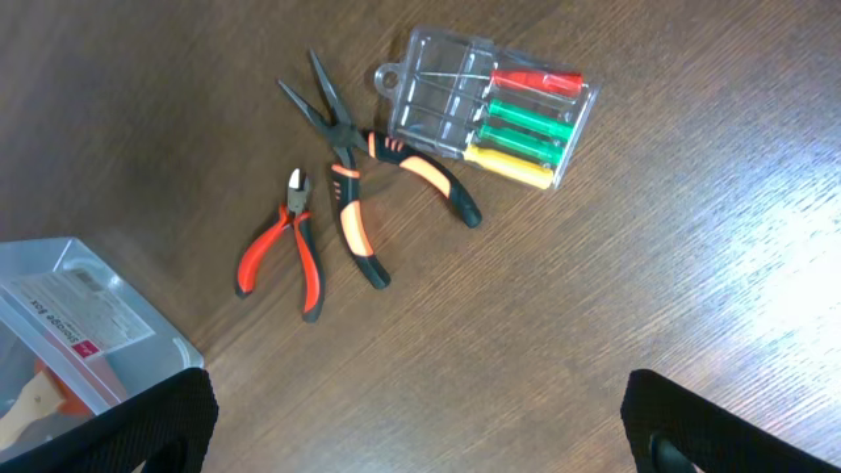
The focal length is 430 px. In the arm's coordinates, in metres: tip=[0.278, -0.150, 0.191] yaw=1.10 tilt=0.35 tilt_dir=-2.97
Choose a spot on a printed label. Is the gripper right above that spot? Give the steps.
Printed label: at (83, 314)
Where the gripper would land: (482, 244)
Error right in the picture ≈ -0.281 m
Error up in the picture ≈ -0.054 m
Picture right, in the arm's axes = (cos(yaw), sin(yaw)) = (cos(1.10), sin(1.10)) = (0.454, 0.891)
Picture up, in the arm's axes = (-sin(yaw), cos(yaw)) = (-0.891, 0.454)
Move = error right * picture right + error up * picture up = -0.281 * (0.454, 0.891) + (-0.054) * (-0.891, 0.454) = (-0.079, -0.275) m
Target = tip + move = (0.278, -0.150) + (-0.079, -0.275) = (0.199, -0.425) m
Distance to move = sqrt((-0.079)^2 + (-0.275)^2) = 0.286 m
Lined up (within 0.02 m)? 0.286 >= 0.02, so no
